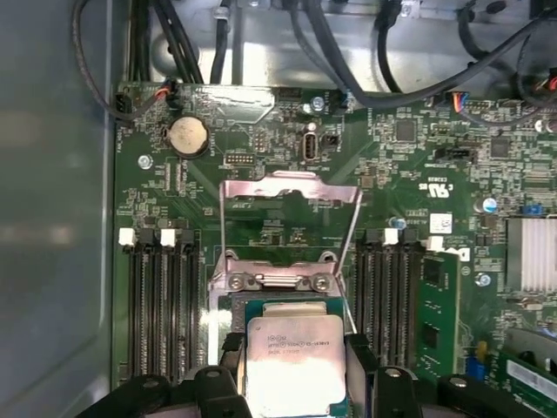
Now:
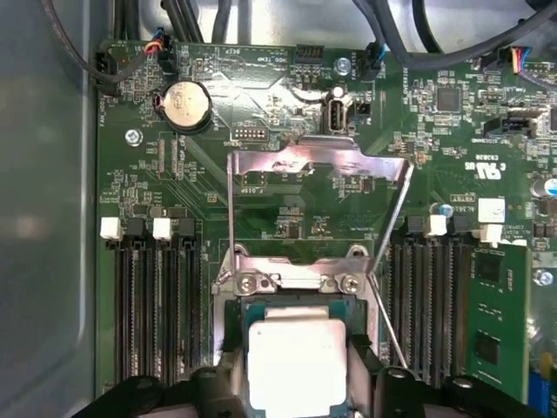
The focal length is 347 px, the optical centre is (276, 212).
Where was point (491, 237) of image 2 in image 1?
[434, 246]
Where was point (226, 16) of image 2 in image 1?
[222, 60]
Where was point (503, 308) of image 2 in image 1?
[442, 304]
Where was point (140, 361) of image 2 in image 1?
[149, 346]
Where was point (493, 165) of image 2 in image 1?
[443, 185]
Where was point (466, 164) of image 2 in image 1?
[420, 184]
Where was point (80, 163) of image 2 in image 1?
[102, 183]
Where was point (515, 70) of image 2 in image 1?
[457, 110]
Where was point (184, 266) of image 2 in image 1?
[185, 267]
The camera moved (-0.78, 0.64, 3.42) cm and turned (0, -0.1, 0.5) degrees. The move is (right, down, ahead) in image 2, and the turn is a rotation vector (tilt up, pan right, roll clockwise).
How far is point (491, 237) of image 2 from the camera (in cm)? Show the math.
Match in image 1: (434, 246)
Lens distortion: small
Corrected for the turn = (434, 246) rotated by (0, 0.1, -0.5) degrees = (435, 245)
Parallax in x = 435 - 491 = -56 px
Pixels from centre = 435 - 276 = 159 px
Depth = (focal length · move right - pixels from centre · move ahead) / parallax = (347 · (-0.78) - 159 · 3.42) / (-56) = (-270.66 - 543.78) / (-56) = -814.44 / (-56) = 14.5 cm
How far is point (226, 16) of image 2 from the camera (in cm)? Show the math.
Match in image 1: (222, 60)
Lens distortion: small
Corrected for the turn = (222, 60) rotated by (0, 0.1, -0.5) degrees = (221, 61)
Parallax in y = 61 - 16 = 45 px
Pixels from centre = 61 - 212 = -151 px
Depth = (focal length · move down - pixels from centre · move ahead) / parallax = (347 · 0.64 - (-151) · 3.42) / 45 = (222.08 - (-516.42)) / 45 = 738.5 / 45 = 16.4 cm
